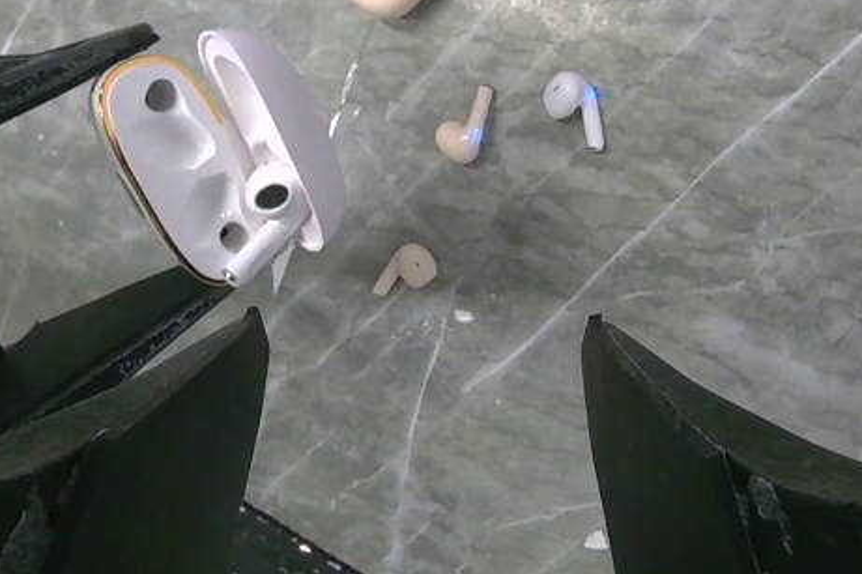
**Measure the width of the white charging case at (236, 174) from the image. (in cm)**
4.4 cm.

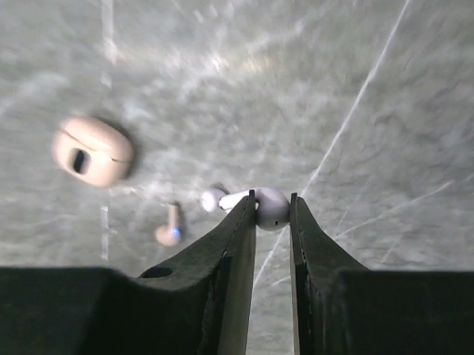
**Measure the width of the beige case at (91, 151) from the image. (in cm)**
5.5 cm.

